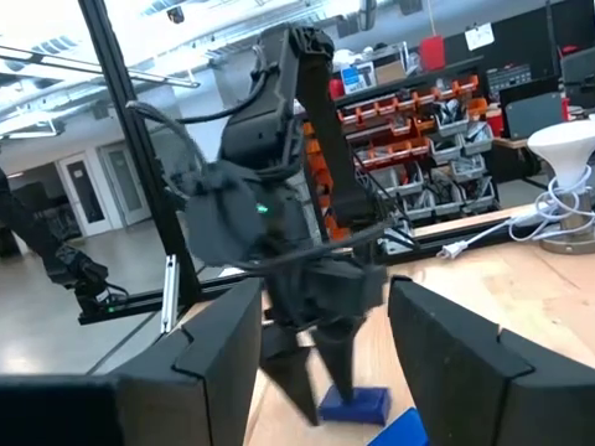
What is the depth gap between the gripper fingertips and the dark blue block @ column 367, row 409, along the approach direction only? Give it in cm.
approx. 18.6 cm
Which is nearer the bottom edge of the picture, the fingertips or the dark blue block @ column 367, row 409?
the dark blue block @ column 367, row 409
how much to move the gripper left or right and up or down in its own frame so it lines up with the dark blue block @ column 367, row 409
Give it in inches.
2.5 in to the right and 9.0 in down
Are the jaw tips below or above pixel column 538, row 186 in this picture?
below
